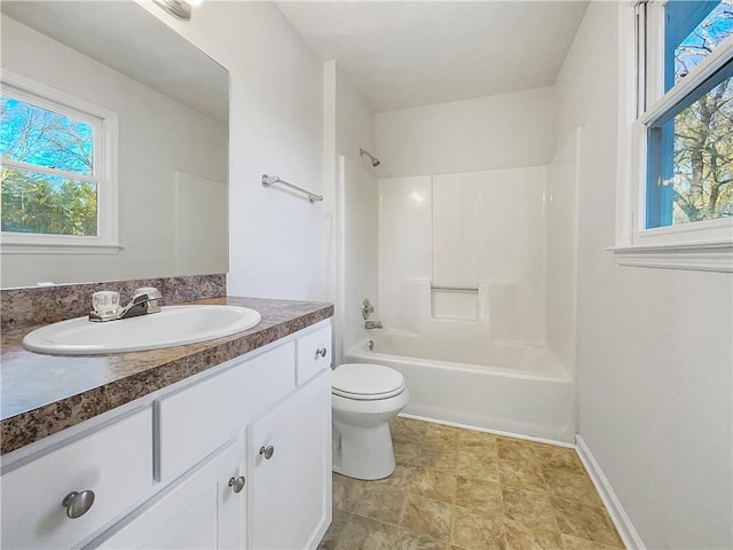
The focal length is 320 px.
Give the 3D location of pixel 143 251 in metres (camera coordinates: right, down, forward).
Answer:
(-0.72, -0.08, 1.02)

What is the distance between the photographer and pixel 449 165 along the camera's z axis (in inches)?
109

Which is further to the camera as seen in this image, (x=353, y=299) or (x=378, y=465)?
(x=353, y=299)

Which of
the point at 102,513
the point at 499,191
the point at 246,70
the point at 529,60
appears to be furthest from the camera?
the point at 499,191

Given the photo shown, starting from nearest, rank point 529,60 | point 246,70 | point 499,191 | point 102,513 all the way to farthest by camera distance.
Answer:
point 102,513
point 246,70
point 529,60
point 499,191

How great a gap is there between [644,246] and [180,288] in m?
1.63

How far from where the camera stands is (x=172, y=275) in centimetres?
113

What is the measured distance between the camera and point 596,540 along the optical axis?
3.89 ft

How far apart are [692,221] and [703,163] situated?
17 cm

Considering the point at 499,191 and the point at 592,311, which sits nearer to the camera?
the point at 592,311

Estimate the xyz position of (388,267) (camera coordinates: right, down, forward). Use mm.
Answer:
(207, -69, 2938)

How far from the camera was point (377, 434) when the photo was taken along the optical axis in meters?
1.55

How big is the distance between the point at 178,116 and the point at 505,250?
7.75ft

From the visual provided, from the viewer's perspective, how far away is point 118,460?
458 mm

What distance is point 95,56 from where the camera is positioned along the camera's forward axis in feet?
2.93

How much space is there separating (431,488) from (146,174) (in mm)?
1705

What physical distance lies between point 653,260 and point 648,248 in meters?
0.04

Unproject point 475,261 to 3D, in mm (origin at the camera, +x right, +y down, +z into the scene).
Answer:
(930, -112, 2691)

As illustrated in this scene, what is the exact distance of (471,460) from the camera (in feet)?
5.46

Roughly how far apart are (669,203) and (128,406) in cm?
158

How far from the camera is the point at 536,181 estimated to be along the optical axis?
2.50 metres

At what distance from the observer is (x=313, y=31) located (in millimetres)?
1867
